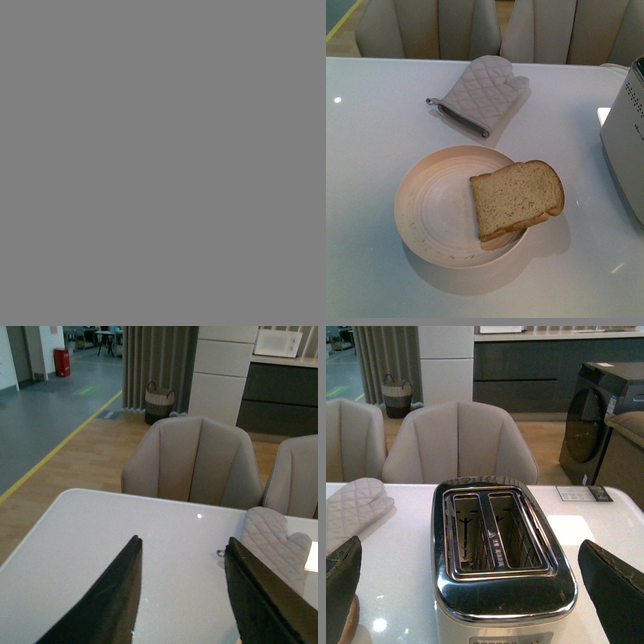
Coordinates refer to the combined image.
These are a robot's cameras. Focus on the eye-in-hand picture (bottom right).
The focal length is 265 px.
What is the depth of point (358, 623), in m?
0.427
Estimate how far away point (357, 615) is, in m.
0.422
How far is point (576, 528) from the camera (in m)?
0.612
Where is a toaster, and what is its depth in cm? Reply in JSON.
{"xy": [501, 590], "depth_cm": 26.1}
